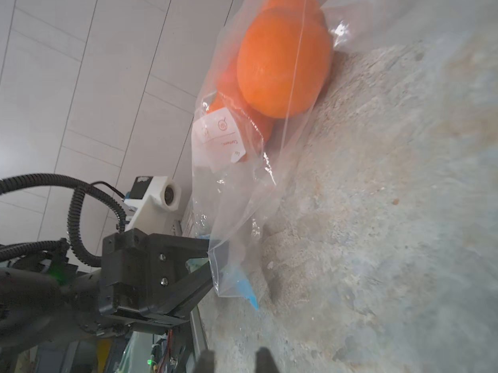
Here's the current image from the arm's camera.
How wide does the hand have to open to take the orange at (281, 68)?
~75 millimetres
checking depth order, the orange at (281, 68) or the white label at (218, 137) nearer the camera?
the orange
